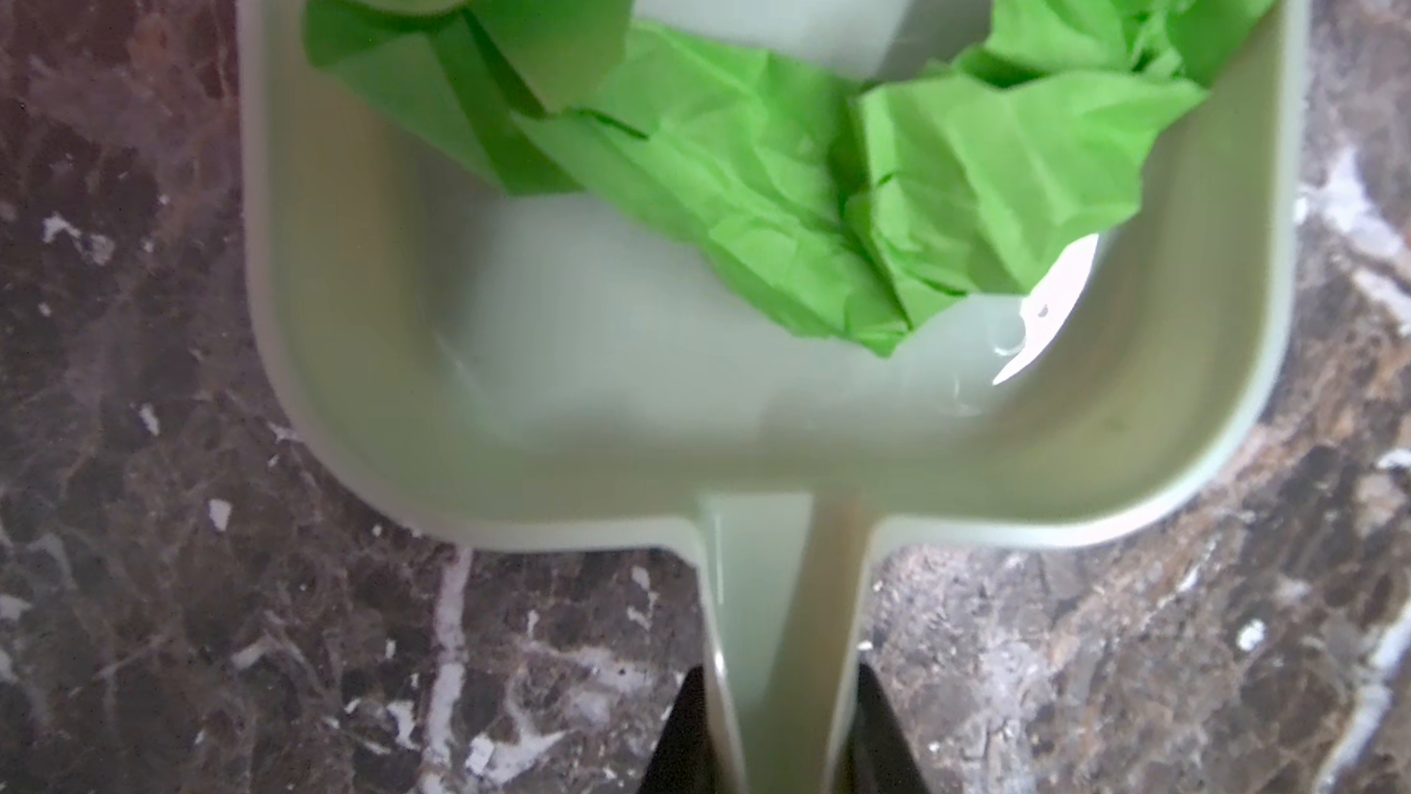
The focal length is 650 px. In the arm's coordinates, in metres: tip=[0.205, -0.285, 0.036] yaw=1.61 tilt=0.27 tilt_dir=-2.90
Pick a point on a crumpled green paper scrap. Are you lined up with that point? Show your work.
Crumpled green paper scrap: at (777, 171)
Spot straight below the gripper: (776, 705)
Error right in the picture ≈ 0.000 m
Error up in the picture ≈ 0.071 m
Picture right, in the arm's axes = (cos(yaw), sin(yaw)) = (cos(1.61), sin(1.61)) = (-0.039, 0.999)
Picture up, in the arm's axes = (-sin(yaw), cos(yaw)) = (-0.999, -0.039)
Move = error right × picture right + error up × picture up = 0.000 × (-0.039, 0.999) + 0.071 × (-0.999, -0.039) = (-0.071, -0.003) m
Goal = tip + move = (0.205, -0.285) + (-0.071, -0.003) = (0.134, -0.288) m
Distance to move = √((-0.071)² + (-0.003)²) = 0.071 m
Lined up (within 0.02 m)? 0.071 ≥ 0.02, so no
